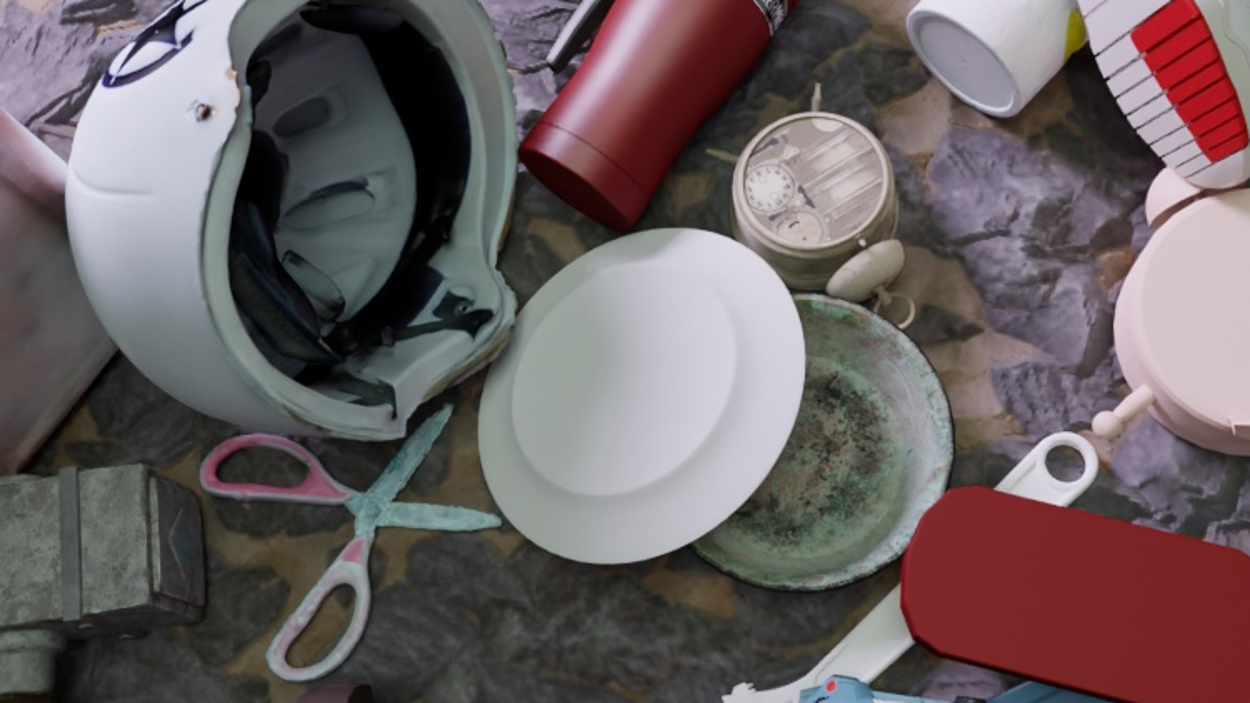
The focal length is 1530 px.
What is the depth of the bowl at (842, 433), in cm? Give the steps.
Edges: (868, 310), (756, 586)
Real size ≈ 15.5 cm
Apparent size = √((868 − 756)² + (586 − 310)²) = 298 px
Distance = focal length × real size / apparent size = 1530 × 15.5 / 298 = 79.6 cm
